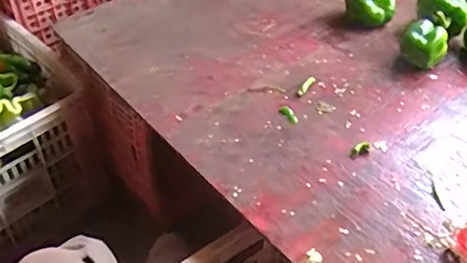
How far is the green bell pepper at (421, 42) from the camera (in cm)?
84.0
